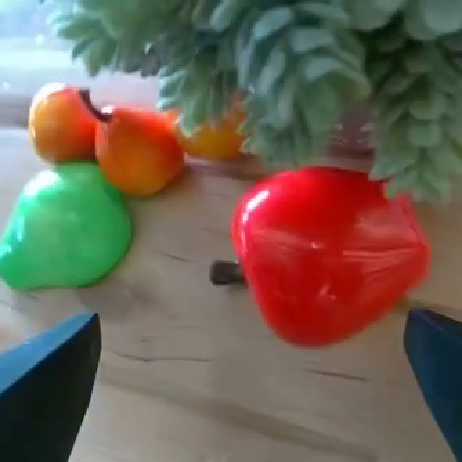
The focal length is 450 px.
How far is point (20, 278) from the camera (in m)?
0.173
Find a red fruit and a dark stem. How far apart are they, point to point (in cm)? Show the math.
Red fruit: at (331, 248), depth ≈ 11.7 cm
Dark stem: at (97, 112), depth ≈ 15.9 cm
Offset across the image ≈ 8.7 cm
Depth offset = 15.9 − 11.7 = 4.2 cm
Distance = √(offset across the image² + depth offset²) = √(8.7² + 4.2²) = 9.7 cm
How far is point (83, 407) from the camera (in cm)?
9.5
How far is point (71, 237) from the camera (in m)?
0.157
